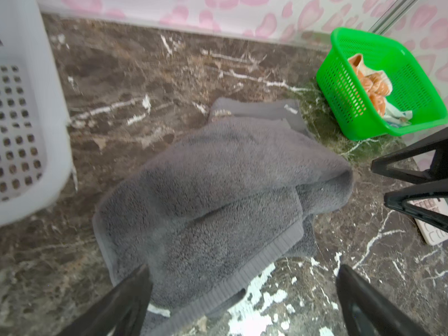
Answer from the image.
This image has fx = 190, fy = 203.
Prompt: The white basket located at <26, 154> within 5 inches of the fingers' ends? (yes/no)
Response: no

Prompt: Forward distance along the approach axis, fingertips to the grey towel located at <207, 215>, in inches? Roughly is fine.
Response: 4

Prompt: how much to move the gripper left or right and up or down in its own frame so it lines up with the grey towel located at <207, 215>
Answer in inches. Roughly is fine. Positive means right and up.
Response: [-1, -2]

